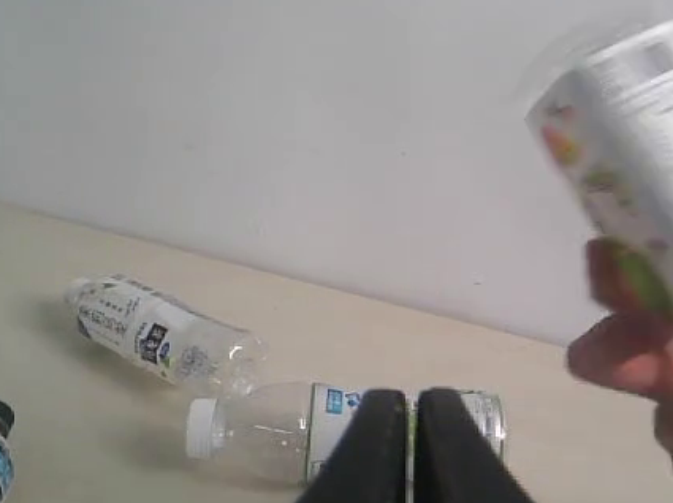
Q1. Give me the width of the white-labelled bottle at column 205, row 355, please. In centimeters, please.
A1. 6.1

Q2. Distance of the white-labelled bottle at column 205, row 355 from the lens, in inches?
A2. 24.7

